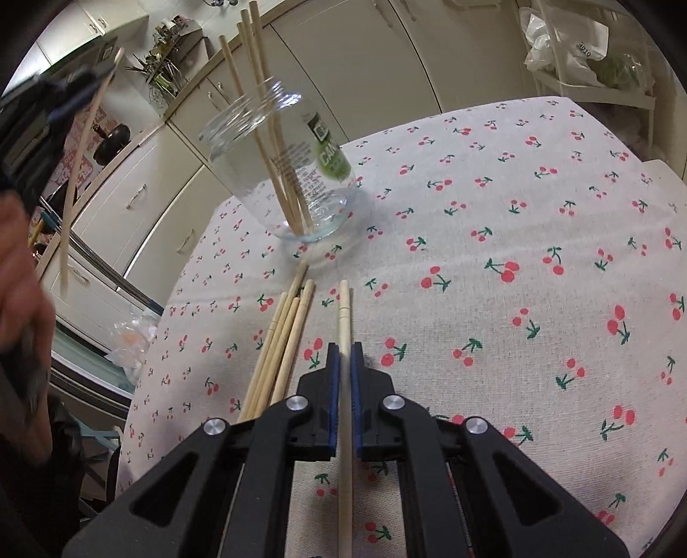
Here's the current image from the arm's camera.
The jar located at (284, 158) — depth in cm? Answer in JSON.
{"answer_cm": 14}
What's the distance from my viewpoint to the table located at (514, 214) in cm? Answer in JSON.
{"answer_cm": 13}
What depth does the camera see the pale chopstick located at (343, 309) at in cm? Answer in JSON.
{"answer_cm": 14}
